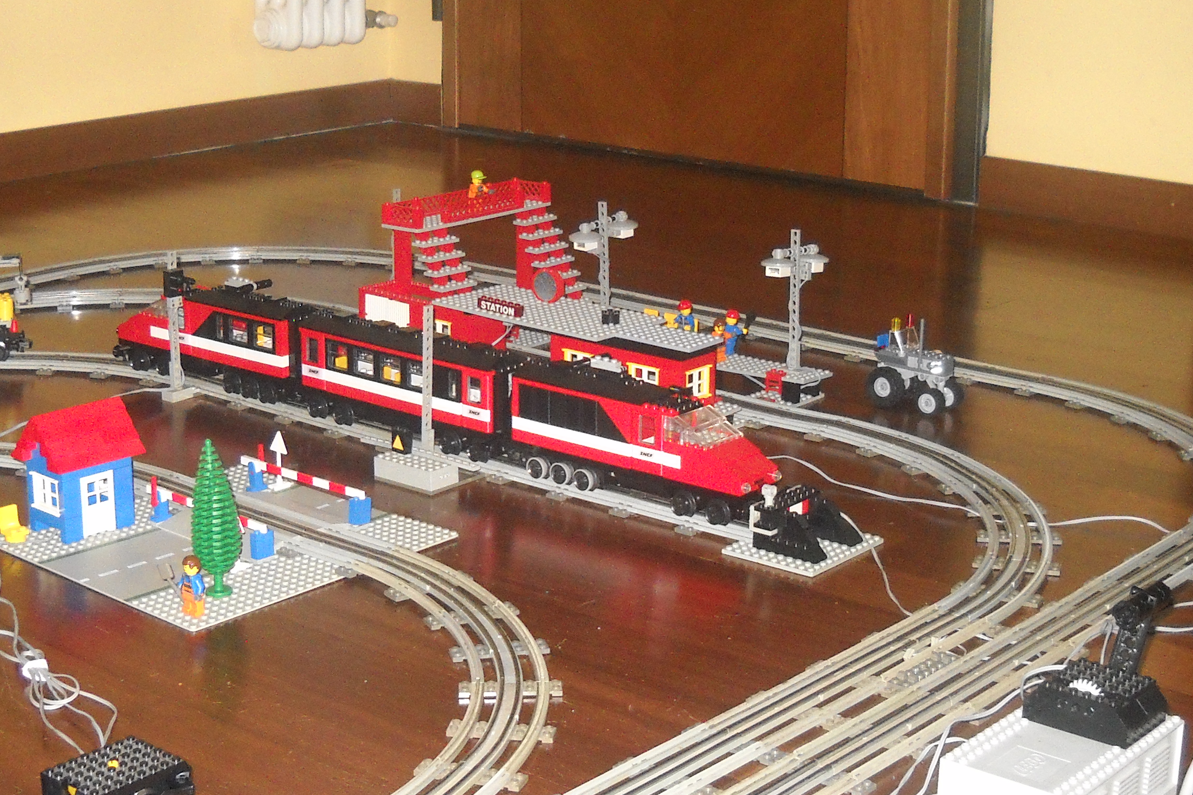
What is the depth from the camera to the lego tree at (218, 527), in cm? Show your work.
Opposite edges: (211, 439), (217, 597)
Physical size parallel to the image plane ~ 11.1 cm
Apparent size = sqrt((217 - 211)**2 + (597 - 439)**2) = 158 px
Focal length ~ 2090 px
Distance = focal length * physical size / apparent size = 2090 * 11.1 / 158 = 146.8 cm
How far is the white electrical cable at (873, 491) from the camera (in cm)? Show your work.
Opposite edges: (772, 459), (975, 516)
Physical size parallel to the image plane ~ 17.3 cm
Apparent size = sqrt((975 - 772)**2 + (516 - 459)**2) = 211 px
Distance = focal length * physical size / apparent size = 2090 * 17.3 / 211 = 171.4 cm
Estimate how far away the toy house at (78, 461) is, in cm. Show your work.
Opposite edges: (67, 408), (98, 533)
Physical size parallel to the image plane ~ 9.9 cm
Apparent size = sqrt((98 - 67)**2 + (533 - 408)**2) = 129 px
Distance = focal length * physical size / apparent size = 2090 * 9.9 / 129 = 160.4 cm
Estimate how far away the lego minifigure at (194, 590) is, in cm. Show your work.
Opposite edges: (192, 555), (192, 616)
Physical size parallel to the image plane ~ 4.2 cm
Apparent size = 616 - 555 = 61 px
Distance = focal length * physical size / apparent size = 2090 * 4.2 / 61 = 143.9 cm
